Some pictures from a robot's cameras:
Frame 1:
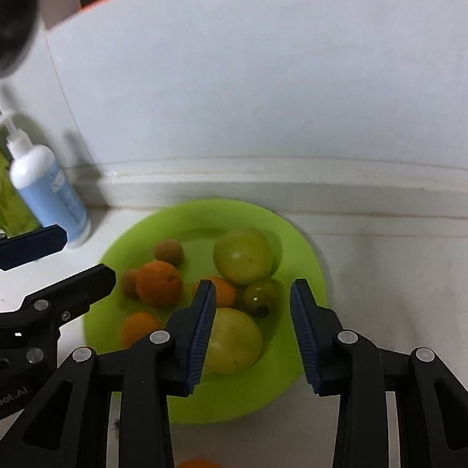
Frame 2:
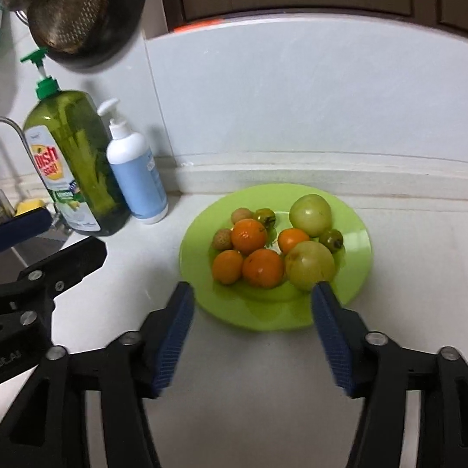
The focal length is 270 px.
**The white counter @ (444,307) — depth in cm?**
Somewhere near 22.3 centimetres.

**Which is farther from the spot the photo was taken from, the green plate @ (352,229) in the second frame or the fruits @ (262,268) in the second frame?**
the green plate

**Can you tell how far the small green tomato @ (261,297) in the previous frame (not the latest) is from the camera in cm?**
It's 19.5 centimetres away.

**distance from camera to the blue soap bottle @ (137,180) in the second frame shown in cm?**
It's 32.8 centimetres away.

